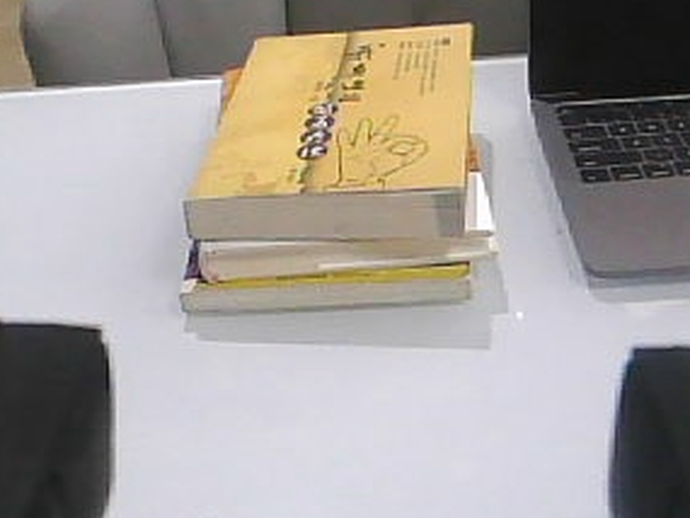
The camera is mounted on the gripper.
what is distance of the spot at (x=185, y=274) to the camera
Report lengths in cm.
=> Estimated at 66.8 centimetres.
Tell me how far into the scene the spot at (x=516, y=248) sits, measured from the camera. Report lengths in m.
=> It's 0.667 metres away.
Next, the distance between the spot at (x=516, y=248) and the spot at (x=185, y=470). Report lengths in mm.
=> About 232 millimetres.
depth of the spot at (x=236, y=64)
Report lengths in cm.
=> I'd estimate 114.7 centimetres.
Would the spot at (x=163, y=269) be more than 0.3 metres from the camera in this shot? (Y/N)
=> Y
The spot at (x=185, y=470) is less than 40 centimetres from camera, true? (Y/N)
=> N
